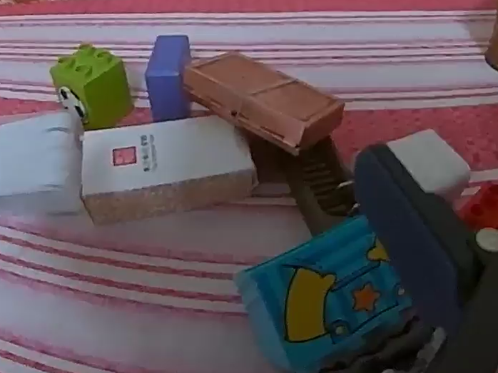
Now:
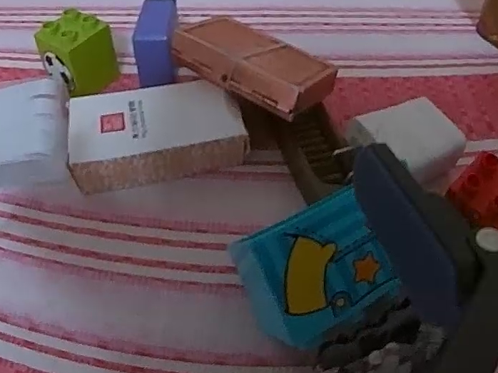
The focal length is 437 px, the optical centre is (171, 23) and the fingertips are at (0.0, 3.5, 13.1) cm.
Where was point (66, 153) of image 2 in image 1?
[80, 185]
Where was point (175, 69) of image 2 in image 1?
[187, 104]
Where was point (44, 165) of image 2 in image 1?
[58, 196]
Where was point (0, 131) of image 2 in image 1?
[16, 161]
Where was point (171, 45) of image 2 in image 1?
[183, 81]
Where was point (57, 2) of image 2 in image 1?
[73, 36]
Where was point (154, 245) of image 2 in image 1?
[163, 274]
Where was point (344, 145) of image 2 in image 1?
[350, 177]
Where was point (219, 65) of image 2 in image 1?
[228, 101]
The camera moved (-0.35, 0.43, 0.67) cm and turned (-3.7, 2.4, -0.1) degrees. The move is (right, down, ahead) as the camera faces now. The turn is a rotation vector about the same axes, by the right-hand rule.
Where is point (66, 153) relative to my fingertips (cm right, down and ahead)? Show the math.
Same point in image 1: (80, 185)
Lens distortion: too large to triangulate
Depth ≈ 18.3 cm
Right of the camera ≈ -4.6 cm
Down from the camera ≈ 5.7 cm
From the fingertips = (right, down, depth) - fingertips = (-4.6, 5.7, 18.3) - (0.0, 3.5, 13.1) = (-4.6, 2.2, 5.2) cm
Between the fingers? no
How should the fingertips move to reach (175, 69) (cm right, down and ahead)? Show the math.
Same point in image 1: (187, 104)
Lens distortion: small
Corrected for the turn = (187, 104) rotated by (3.7, -2.4, 0.1) degrees = (168, 75)
Shift in x = 168 - 175 = -7 px, too small to triangulate
Depth ≈ 23.8 cm
Right of the camera = (x - centre x) * depth / focal length = (175 - 171) * 23.8 / 437 = 0.2 cm
Down from the camera = (y - centre y) * depth / focal length = (69 - 23) * 23.8 / 437 = 2.5 cm
From the fingertips = (right, down, depth) - fingertips = (0.2, 2.5, 23.8) - (0.0, 3.5, 13.1) = (0.2, -1.0, 10.7) cm
Between the fingers? no
